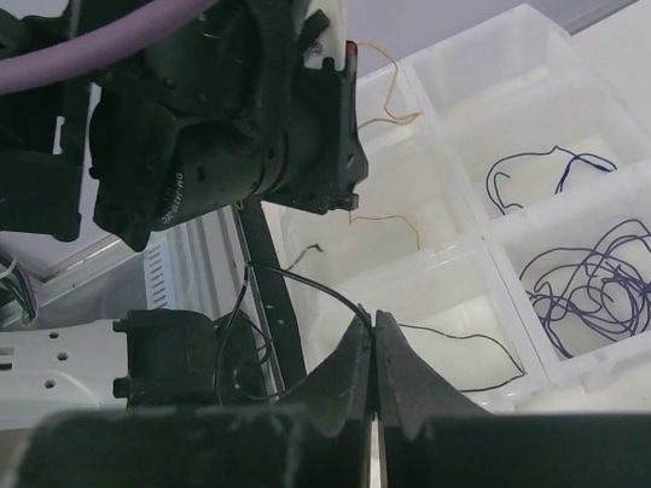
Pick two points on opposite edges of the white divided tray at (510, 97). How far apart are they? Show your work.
Physical size ≈ 26.3 cm
Edges: (421, 325), (646, 133)
Size in the image = √((646 - 421)² + (325 - 133)²) = 296 px
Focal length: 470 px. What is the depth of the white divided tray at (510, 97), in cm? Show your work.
Distance = focal length × physical size / size in the image = 470 × 26.3 / 296 = 41.8 cm
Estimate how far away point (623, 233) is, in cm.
39.0
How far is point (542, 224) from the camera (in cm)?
35.6
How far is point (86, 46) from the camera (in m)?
0.13
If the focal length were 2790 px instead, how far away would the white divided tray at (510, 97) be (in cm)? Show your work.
Distance = focal length × physical size / size in the image = 2790 × 26.3 / 296 = 247.9 cm
